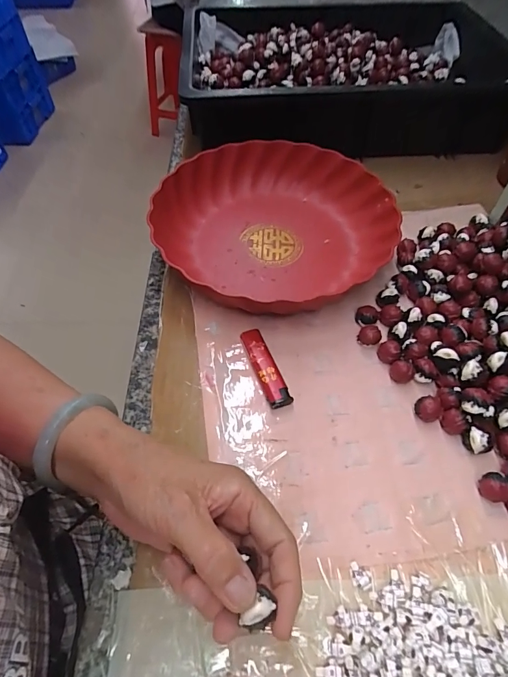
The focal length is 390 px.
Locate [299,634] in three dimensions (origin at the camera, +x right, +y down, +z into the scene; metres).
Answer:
(0.027, 0.175, 0.230)

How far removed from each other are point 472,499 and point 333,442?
0.10m

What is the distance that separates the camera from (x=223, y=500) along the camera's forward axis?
22.0cm

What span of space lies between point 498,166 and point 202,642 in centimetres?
63.6

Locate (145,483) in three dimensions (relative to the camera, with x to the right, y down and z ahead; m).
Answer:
(-0.059, 0.079, 0.211)

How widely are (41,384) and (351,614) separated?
0.25 meters

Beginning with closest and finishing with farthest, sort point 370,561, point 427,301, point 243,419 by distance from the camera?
point 370,561 → point 243,419 → point 427,301

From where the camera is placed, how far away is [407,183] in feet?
1.70

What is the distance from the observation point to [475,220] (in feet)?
1.46

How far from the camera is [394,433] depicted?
1.012 feet

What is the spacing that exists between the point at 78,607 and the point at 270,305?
0.877 feet

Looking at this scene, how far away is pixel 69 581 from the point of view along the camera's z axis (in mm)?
289

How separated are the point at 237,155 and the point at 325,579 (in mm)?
433

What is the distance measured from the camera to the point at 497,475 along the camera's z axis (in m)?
0.27

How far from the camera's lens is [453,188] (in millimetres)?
516

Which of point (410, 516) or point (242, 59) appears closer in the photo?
point (410, 516)

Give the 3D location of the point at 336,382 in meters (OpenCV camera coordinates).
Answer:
(0.070, 0.037, 0.332)

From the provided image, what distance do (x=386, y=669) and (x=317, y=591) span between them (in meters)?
0.05

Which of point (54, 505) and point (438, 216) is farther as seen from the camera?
point (438, 216)

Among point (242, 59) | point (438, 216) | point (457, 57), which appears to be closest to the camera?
point (438, 216)

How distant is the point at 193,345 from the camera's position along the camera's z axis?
35.5cm

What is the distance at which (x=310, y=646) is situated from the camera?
22.7 centimetres

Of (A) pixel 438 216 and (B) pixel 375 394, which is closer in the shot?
(B) pixel 375 394
